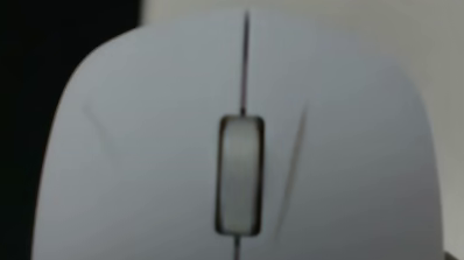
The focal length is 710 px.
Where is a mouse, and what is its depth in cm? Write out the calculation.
Position in the image: (239, 234)
Edges: (37, 199), (440, 199)
Apparent size = 440 − 37 = 403 px
Real size ≈ 5.8 cm
Distance = focal length × real size / apparent size = 710 × 5.8 / 403 = 10.2 cm
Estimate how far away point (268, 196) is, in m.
0.10
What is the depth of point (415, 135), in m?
0.10
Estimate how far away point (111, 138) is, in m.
0.10
